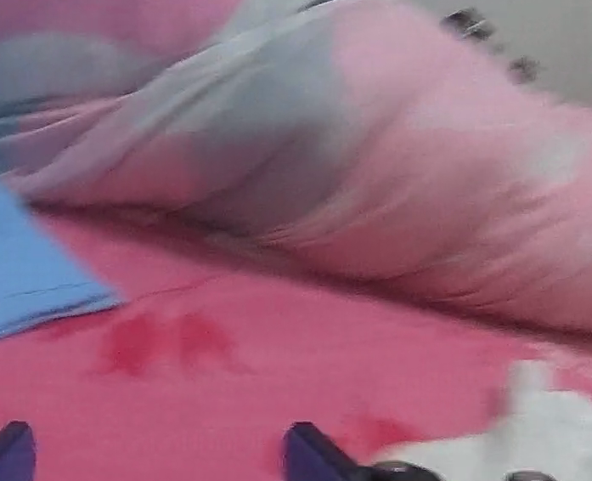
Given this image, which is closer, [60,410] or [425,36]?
[60,410]

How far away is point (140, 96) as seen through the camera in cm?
45.9

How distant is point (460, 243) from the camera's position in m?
0.559

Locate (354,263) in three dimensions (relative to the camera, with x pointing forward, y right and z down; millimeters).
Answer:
(554, 51, 20)

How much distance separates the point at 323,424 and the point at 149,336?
0.403 feet

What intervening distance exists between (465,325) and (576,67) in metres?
2.201

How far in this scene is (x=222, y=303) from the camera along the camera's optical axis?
462 mm

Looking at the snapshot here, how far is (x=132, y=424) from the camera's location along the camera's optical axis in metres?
0.312

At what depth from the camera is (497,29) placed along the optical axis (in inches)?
91.60

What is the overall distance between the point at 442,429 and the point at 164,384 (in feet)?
0.638

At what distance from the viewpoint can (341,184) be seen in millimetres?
512

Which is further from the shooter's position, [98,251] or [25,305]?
[98,251]

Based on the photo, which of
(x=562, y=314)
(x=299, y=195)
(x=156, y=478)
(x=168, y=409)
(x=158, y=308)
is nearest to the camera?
(x=156, y=478)

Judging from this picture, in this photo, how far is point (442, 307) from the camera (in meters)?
0.602

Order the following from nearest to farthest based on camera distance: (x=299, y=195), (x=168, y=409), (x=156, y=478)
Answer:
1. (x=156, y=478)
2. (x=168, y=409)
3. (x=299, y=195)

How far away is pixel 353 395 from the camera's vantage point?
16.41 inches

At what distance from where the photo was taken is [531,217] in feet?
1.890

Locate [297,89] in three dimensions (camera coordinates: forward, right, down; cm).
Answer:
(48.0, 0.4, -11.5)

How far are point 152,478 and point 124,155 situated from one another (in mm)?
267

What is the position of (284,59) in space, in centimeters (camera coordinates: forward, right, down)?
(47.9, -0.5, -13.9)

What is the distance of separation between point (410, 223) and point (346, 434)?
0.714ft

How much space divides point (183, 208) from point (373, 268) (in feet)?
0.570

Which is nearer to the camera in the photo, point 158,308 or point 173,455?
point 173,455
